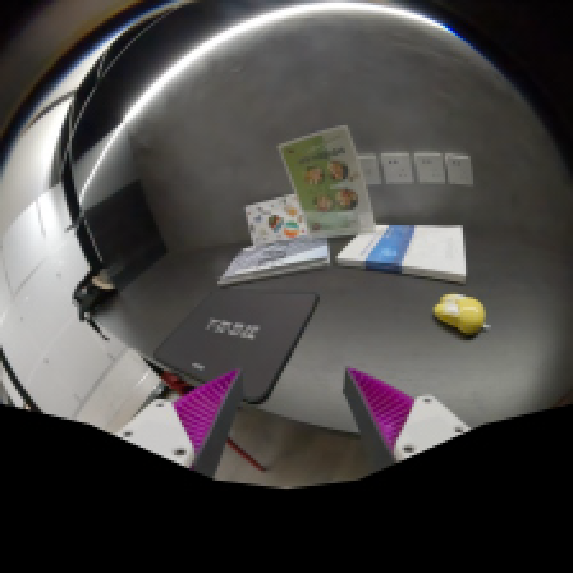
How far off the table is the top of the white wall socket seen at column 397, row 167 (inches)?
8.8
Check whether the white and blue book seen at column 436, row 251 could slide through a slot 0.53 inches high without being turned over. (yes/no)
no
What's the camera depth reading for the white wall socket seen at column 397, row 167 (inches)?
20.3
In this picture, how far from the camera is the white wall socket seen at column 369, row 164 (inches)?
21.6
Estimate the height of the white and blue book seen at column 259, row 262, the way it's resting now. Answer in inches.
0.9
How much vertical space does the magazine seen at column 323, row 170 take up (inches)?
12.0
